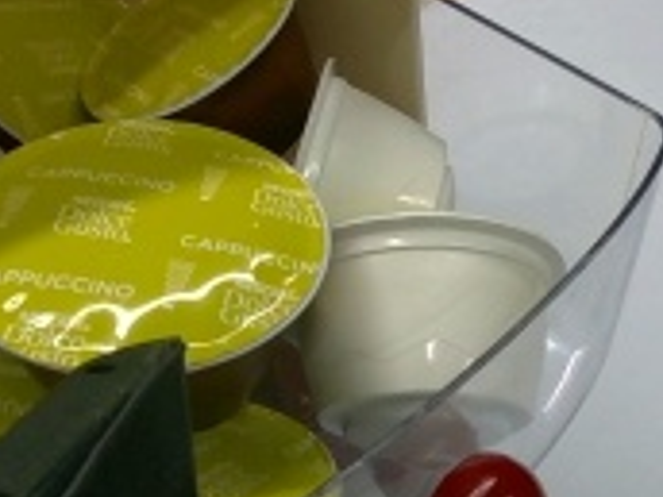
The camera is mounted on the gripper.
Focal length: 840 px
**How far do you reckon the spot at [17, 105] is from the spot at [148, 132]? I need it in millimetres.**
38

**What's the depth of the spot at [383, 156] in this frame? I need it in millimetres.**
172

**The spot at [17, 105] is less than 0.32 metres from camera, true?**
yes

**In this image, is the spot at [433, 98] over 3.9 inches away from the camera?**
yes

